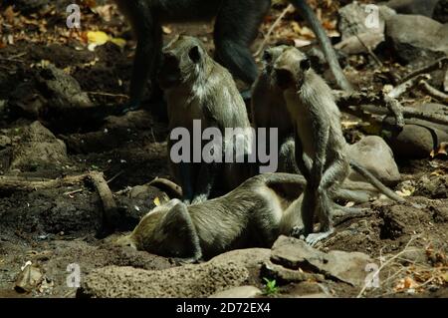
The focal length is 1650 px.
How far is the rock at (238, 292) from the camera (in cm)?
1092.3
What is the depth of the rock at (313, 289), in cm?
1095.0
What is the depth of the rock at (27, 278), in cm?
1289.5
